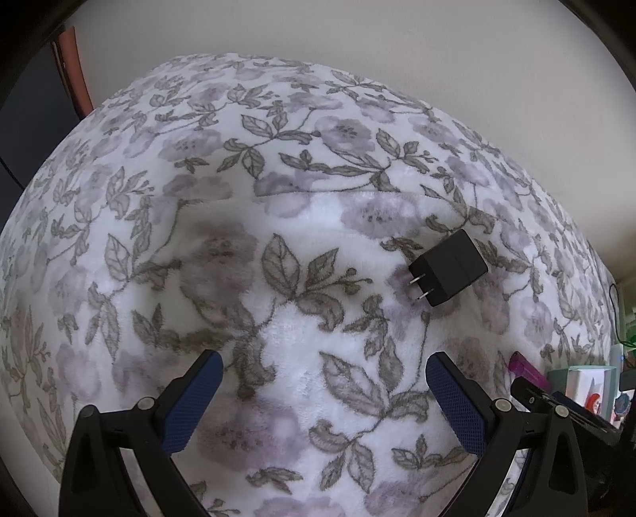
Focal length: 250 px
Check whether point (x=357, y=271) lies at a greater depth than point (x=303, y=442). yes
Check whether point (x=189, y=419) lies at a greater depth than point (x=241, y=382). no
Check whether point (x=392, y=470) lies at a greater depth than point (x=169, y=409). yes
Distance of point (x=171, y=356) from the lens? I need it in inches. 5.3 inches
